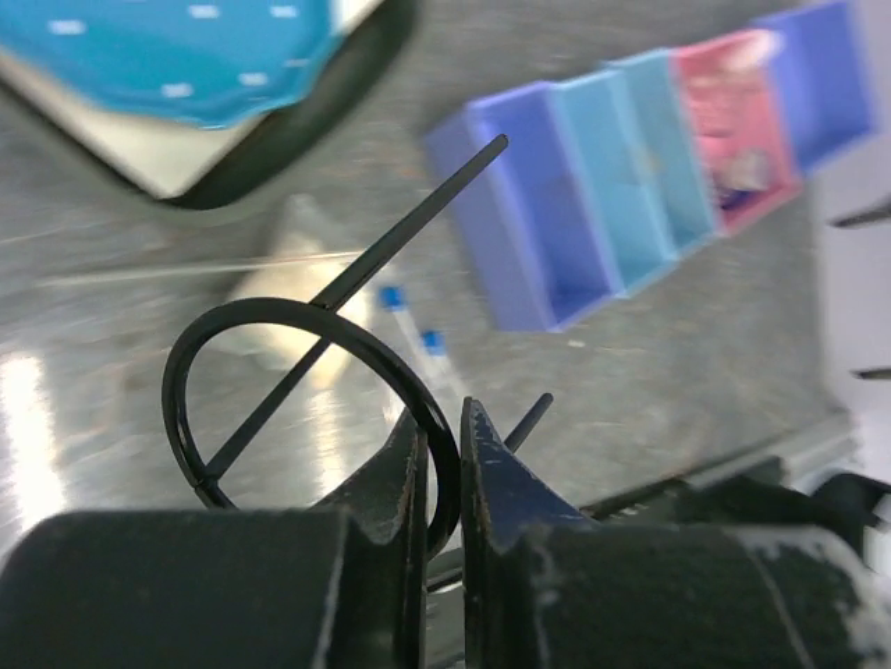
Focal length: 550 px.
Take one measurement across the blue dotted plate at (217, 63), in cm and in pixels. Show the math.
Actual size ≈ 13.9 cm
Opposite edges: (35, 64), (323, 64)
Apparent size = 323 − 35 = 288 px
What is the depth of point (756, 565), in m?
0.032
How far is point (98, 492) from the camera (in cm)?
31.1
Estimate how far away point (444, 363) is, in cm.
43.1
